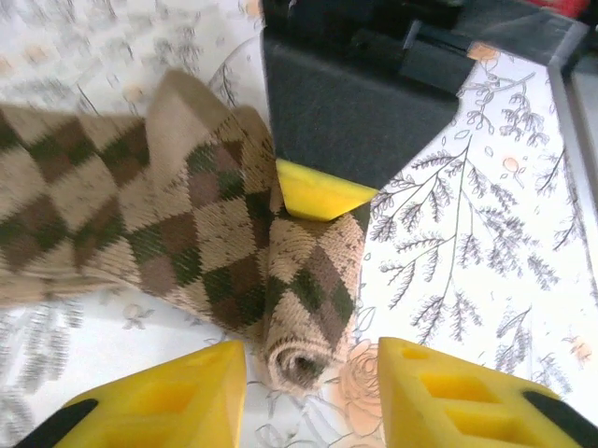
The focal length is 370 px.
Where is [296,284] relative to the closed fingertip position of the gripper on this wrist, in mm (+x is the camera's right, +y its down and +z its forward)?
(-4, -15, 24)

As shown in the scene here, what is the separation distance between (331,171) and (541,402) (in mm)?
78

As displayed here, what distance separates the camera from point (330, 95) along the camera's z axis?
0.099m

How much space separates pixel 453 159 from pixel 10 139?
0.209m

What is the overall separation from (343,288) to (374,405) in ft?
0.176

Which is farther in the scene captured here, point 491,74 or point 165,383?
point 491,74

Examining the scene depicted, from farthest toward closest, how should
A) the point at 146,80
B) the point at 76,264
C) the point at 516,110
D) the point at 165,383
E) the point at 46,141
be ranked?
the point at 516,110 > the point at 146,80 > the point at 46,141 > the point at 76,264 > the point at 165,383

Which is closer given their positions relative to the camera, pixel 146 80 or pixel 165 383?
pixel 165 383

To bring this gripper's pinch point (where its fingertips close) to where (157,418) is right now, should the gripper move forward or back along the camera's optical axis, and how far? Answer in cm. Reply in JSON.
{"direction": "back", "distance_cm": 3.4}

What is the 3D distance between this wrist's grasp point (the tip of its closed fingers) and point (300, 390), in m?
0.032

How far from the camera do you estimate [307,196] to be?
0.126m

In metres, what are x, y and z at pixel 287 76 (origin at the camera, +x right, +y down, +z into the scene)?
(-0.004, -0.039, 0.096)

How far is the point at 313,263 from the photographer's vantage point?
124mm

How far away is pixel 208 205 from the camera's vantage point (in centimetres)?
14.0

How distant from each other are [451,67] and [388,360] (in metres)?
0.074

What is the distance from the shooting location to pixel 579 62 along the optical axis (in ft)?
0.786

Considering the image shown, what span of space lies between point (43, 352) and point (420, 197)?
173mm

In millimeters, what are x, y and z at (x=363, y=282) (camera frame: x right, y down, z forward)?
(27, 25, 159)

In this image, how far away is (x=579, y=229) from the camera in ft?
0.615

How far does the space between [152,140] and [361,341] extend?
115mm

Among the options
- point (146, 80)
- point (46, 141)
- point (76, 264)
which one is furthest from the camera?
point (146, 80)

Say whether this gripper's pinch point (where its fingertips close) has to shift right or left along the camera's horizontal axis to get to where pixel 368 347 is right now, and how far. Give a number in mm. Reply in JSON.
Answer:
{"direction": "right", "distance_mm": 25}

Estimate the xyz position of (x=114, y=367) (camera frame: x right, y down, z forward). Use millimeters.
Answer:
(-69, 53, 133)

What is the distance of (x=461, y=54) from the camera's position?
9.0 cm

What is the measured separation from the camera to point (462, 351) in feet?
0.503

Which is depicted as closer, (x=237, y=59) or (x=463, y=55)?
(x=463, y=55)

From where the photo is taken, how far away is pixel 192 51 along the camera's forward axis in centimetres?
19.8
